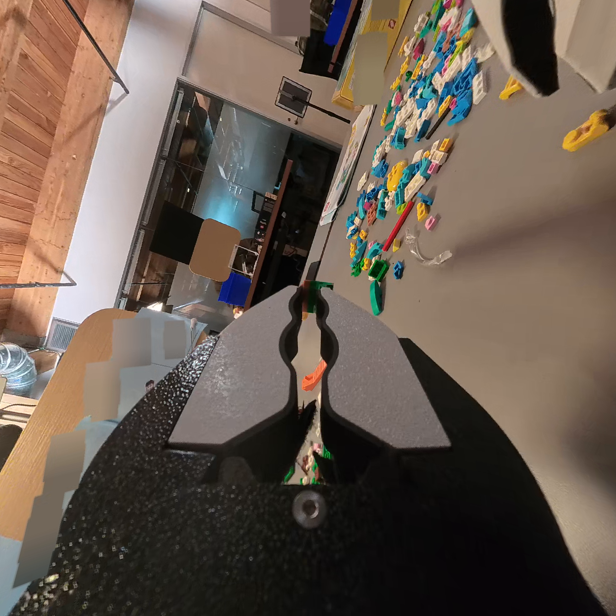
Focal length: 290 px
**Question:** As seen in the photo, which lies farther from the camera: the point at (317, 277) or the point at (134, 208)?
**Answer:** the point at (134, 208)

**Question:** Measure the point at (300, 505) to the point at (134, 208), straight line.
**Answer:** 14.3 feet

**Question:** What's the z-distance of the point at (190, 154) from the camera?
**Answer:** 12.3 feet

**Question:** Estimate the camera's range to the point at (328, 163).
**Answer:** 13.5 feet

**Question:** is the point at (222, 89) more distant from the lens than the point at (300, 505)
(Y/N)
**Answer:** Y

